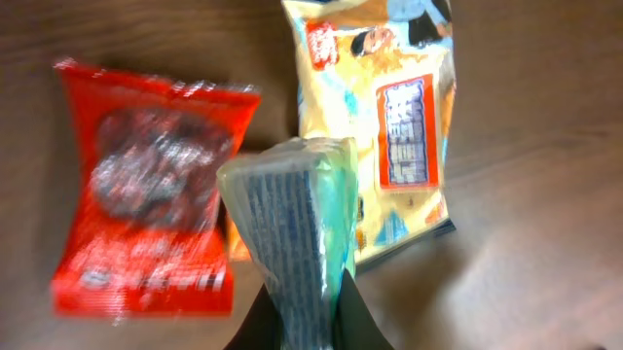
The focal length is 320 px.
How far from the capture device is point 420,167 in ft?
0.772

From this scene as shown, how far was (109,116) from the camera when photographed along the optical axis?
182 millimetres

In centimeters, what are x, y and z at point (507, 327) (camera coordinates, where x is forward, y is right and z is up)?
(37.3, 23.3, -18.1)

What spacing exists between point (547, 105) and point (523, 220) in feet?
0.406

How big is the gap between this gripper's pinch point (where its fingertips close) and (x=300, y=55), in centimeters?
13.9

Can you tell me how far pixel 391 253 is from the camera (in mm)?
298

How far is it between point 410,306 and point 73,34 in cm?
35.5

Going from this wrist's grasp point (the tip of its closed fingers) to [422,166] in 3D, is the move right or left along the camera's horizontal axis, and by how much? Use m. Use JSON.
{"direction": "right", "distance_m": 0.083}

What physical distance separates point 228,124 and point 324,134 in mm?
68

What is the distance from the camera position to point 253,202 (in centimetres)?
6.6

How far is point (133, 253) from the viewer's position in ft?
0.649

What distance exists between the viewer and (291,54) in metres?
0.235

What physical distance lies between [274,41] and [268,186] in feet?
0.638

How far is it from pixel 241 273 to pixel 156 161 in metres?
0.117

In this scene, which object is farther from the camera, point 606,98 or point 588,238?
point 588,238

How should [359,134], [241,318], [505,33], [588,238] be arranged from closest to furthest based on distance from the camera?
[359,134] < [241,318] < [505,33] < [588,238]

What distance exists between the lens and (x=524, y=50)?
0.980 feet

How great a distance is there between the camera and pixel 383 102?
0.221 m

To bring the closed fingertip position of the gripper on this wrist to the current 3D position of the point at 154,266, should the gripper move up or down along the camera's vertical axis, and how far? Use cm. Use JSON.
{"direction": "down", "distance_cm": 2.5}

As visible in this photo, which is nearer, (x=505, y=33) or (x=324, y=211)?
(x=324, y=211)

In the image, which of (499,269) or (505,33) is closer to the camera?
(505,33)

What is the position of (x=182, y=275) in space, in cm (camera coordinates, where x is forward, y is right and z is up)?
(21.0, -8.7, -6.7)

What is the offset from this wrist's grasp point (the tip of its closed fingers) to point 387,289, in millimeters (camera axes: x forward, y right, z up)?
(211, 74, -77)

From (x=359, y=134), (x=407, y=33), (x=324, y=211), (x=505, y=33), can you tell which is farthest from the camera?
(x=505, y=33)

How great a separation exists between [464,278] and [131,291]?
0.311m

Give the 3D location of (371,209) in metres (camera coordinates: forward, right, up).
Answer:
(0.243, 0.045, -0.026)

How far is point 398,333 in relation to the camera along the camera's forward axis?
0.323 meters
